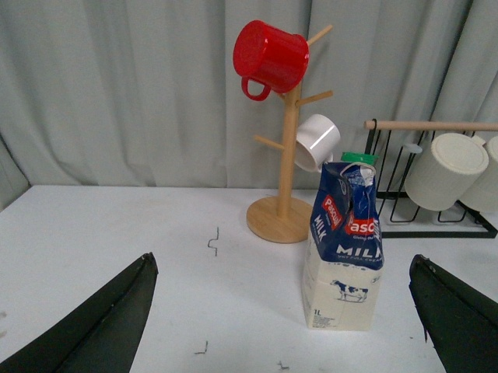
<question>Can you confirm the jaws are lined up with the red cup at (270, 56) to within 0.02 metres?</question>
<answer>nope</answer>
<question>How far ahead of the fingertips, along the gripper's axis, is the red cup at (270, 56), in m?</question>
<answer>0.302 metres</answer>
